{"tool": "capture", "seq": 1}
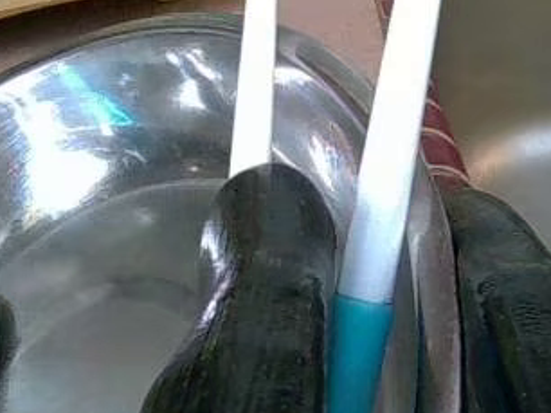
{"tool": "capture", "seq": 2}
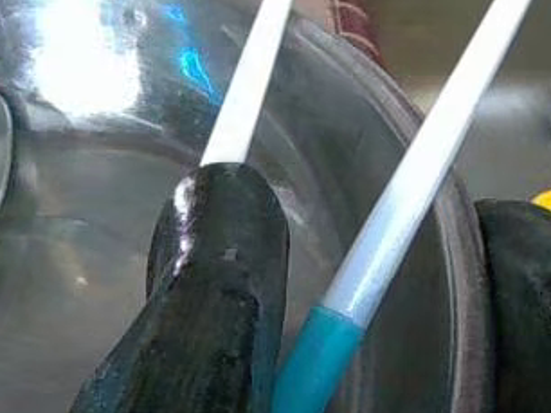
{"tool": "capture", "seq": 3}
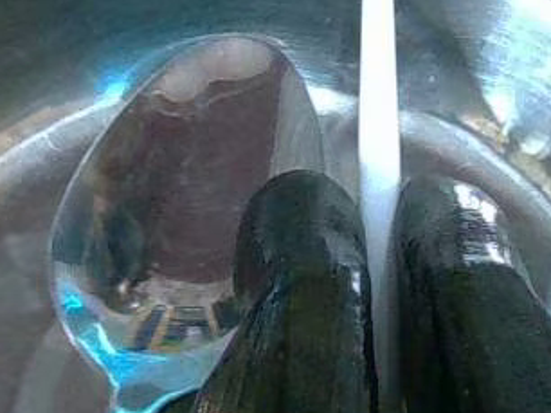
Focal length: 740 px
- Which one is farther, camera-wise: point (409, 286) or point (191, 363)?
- point (191, 363)
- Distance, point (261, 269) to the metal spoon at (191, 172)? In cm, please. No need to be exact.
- 6 cm
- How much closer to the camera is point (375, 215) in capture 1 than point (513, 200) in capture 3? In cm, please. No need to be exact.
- 6 cm
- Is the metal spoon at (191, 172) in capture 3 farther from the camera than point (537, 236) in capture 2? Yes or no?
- yes
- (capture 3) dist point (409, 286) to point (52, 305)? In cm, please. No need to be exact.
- 8 cm
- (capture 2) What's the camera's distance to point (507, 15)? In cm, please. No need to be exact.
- 13 cm
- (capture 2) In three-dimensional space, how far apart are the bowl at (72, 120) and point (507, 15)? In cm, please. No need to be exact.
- 10 cm
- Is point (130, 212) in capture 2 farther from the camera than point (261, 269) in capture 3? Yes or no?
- yes
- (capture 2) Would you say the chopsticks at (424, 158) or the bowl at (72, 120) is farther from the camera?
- the bowl
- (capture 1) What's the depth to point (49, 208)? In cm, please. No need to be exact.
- 19 cm
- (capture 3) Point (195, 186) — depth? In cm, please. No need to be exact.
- 13 cm
